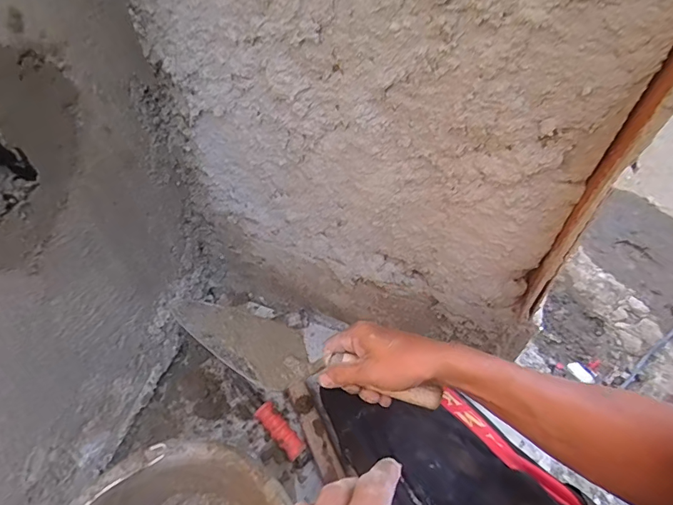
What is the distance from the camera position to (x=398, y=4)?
363 millimetres

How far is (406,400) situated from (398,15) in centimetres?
37.5

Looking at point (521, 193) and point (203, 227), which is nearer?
point (521, 193)

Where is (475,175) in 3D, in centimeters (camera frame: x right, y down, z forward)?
(14.5, -8.1, 46.4)

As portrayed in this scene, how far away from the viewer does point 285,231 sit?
2.157ft

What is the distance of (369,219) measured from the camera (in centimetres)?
57.1

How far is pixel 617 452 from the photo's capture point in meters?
0.377

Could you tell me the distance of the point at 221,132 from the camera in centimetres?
54.6

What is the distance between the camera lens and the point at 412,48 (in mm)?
389

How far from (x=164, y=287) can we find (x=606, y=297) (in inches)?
38.53

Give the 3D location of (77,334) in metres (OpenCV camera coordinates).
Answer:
(-0.301, 0.096, 0.514)

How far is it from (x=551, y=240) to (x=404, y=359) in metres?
0.229

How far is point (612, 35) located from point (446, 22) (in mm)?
123

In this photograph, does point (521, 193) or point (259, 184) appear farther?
point (259, 184)

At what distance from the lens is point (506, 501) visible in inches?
18.00

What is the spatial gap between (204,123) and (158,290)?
266mm

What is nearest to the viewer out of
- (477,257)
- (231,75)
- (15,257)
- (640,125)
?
(640,125)

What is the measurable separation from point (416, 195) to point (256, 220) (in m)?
0.255

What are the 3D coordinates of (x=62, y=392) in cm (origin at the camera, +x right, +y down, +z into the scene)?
(-31.9, 16.3, 51.6)

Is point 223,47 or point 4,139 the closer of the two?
point 4,139

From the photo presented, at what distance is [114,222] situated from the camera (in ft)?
1.735

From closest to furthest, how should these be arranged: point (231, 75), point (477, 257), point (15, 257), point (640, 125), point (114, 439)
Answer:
point (640, 125) < point (15, 257) < point (231, 75) < point (477, 257) < point (114, 439)

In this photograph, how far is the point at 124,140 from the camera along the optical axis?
1.671ft
